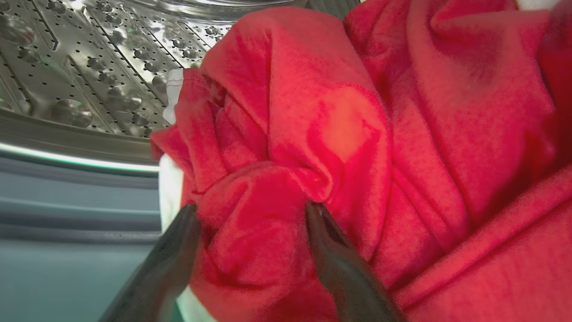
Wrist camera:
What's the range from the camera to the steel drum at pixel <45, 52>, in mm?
208 millimetres
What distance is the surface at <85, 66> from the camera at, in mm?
224 millimetres
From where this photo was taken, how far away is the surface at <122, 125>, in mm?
213 millimetres
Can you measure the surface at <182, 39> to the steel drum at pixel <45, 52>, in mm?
129 millimetres
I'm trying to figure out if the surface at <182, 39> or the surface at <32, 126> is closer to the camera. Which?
The surface at <32, 126>
